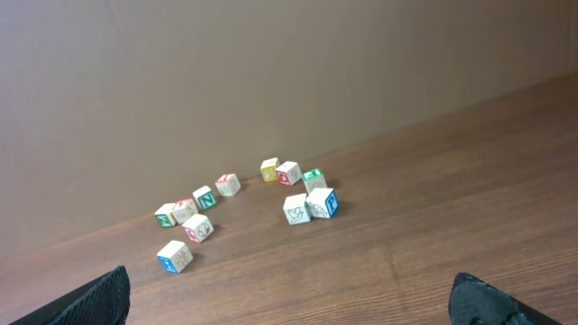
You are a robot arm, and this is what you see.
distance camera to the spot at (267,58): 561 millimeters
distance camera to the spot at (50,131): 598 millimeters
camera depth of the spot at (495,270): 289 millimeters
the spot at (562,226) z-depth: 305 millimeters
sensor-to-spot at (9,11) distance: 518 millimeters
